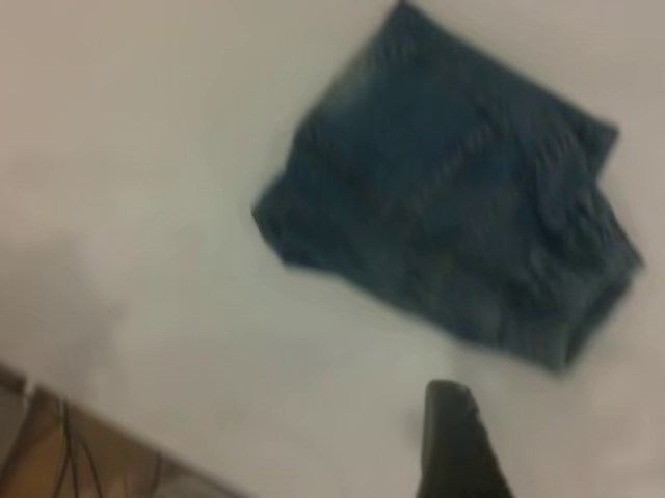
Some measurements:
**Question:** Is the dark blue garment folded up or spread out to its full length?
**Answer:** The dark blue garment is folded up.

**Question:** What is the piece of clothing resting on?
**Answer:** The piece of clothing is resting on a white table-like surface.

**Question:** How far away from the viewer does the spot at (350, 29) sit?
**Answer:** Close to 0.542m.

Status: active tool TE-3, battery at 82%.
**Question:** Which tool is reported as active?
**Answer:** The active tool is TE-3.

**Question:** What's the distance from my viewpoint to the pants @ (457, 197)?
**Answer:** Its depth is about 0.493m.

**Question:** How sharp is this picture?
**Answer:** Blurry and out of focus.

